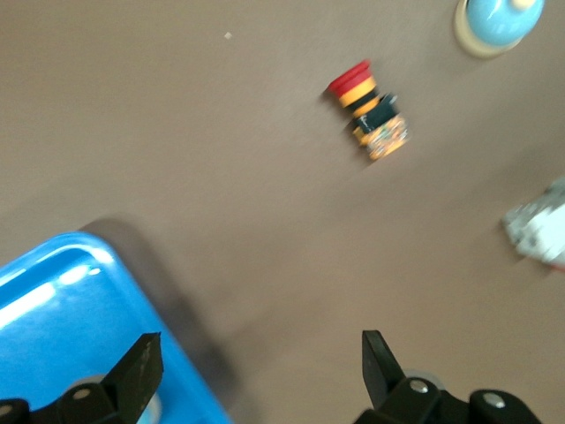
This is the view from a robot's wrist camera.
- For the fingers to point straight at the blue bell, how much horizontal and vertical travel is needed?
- Go 0.185 metres right and 0.201 metres up.
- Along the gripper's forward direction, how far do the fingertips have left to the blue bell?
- 0.142 metres in the pointing direction.
